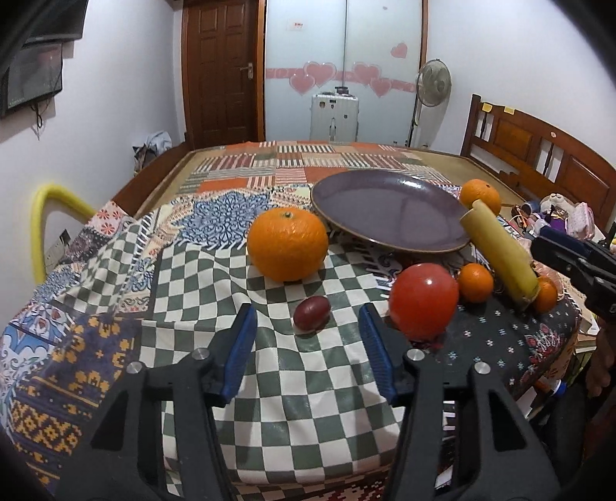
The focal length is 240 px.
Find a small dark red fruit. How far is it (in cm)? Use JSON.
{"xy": [312, 318], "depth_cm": 14.6}
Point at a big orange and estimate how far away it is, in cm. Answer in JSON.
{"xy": [287, 248], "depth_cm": 16.2}
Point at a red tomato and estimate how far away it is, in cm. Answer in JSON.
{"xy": [422, 304], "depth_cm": 12.3}
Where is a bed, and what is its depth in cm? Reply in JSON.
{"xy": [308, 162], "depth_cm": 96.9}
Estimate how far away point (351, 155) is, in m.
1.081
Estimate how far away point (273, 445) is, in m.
0.089
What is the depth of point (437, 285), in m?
0.125
